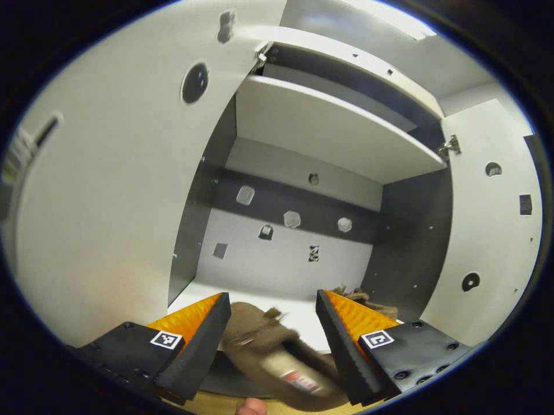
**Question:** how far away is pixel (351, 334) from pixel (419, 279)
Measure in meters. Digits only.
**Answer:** 0.393

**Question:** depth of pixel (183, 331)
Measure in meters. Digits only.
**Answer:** 0.071

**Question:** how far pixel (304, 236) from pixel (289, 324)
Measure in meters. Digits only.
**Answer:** 0.274

